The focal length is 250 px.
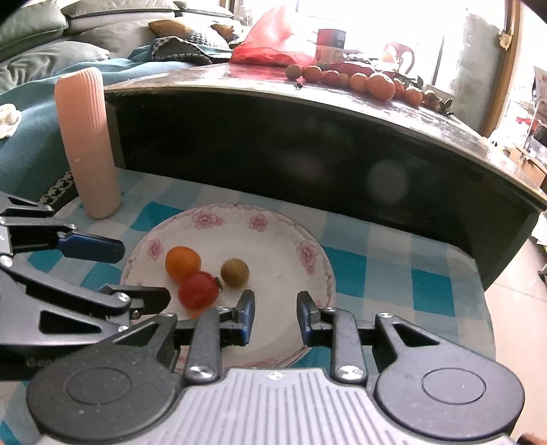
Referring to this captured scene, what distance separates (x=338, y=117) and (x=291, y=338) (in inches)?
7.97

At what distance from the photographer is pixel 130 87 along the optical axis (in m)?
0.253

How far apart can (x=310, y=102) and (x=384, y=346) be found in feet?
0.721

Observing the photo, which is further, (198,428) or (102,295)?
(102,295)

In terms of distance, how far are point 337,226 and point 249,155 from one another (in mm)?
133

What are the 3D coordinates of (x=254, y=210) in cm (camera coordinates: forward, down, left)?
(26.6, -2.9, 2.1)

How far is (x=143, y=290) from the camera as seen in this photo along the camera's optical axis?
5.04 inches

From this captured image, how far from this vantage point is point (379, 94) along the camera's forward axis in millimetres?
312

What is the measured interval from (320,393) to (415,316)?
0.214m

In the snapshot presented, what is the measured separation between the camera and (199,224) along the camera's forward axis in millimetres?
257

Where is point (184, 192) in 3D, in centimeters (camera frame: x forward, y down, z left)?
(32.7, -6.2, 12.3)

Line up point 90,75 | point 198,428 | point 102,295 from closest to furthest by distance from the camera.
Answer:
point 198,428
point 102,295
point 90,75

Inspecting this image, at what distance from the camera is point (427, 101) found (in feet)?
1.513

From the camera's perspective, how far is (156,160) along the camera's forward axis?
335 mm

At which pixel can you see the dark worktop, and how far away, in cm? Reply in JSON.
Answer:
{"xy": [342, 113], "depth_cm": 21.7}

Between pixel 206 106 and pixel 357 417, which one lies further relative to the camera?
pixel 206 106

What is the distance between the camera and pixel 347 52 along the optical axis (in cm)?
47.1

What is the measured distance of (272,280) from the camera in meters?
0.230

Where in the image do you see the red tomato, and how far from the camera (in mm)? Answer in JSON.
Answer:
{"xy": [198, 291], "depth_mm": 192}
